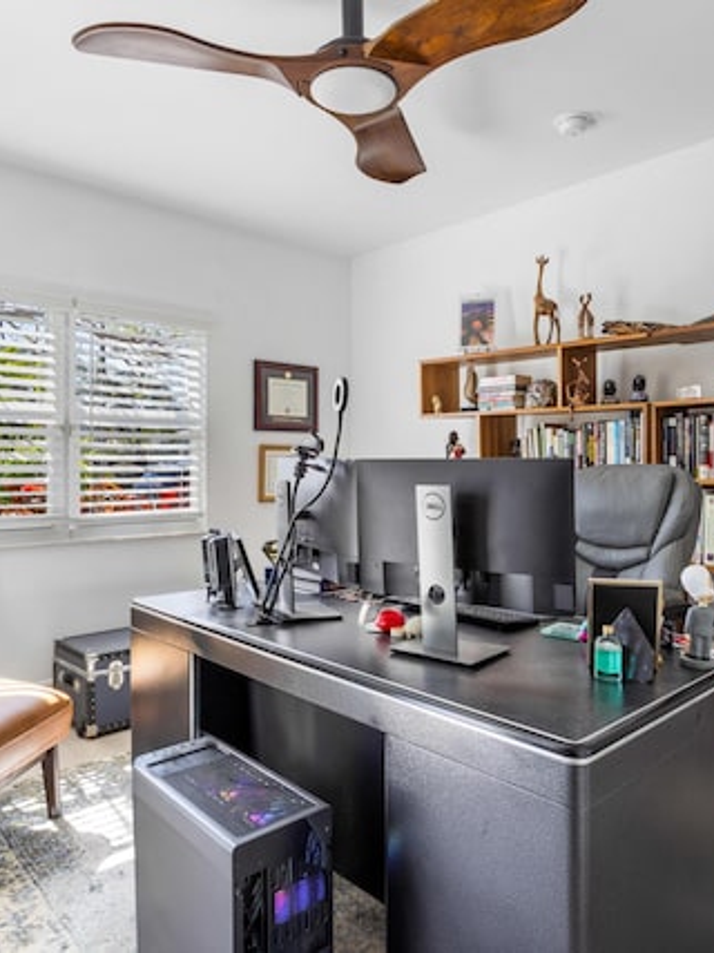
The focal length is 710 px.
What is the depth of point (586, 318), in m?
3.436
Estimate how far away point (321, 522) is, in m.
2.041
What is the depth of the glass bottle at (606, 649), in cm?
144.8
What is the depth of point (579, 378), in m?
3.408
